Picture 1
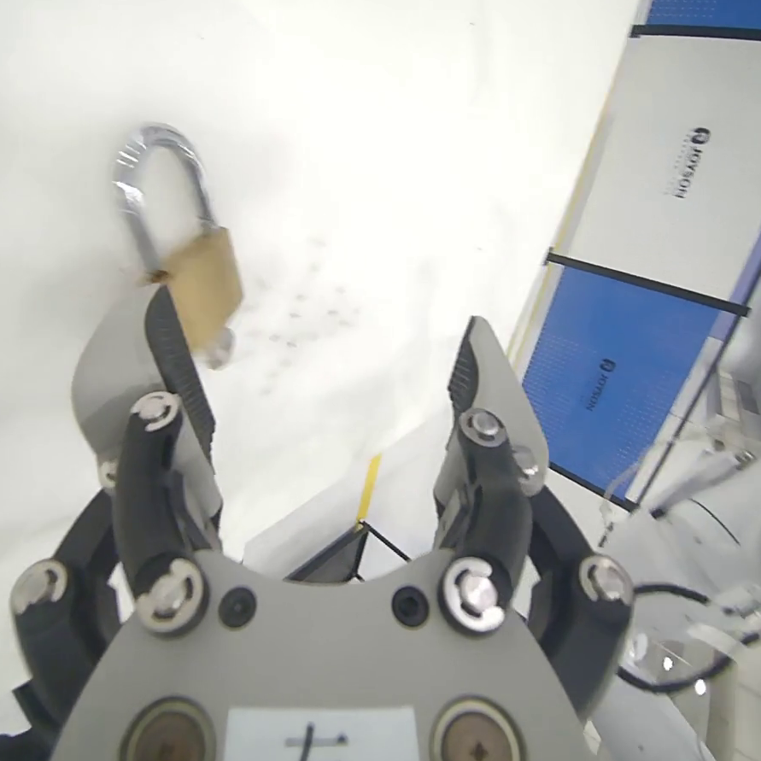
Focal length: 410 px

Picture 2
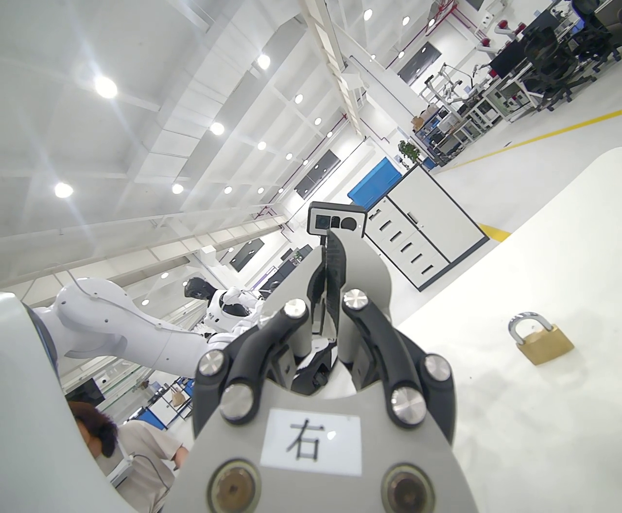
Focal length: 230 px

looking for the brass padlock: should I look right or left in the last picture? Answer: right
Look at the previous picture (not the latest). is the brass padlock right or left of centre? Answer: left
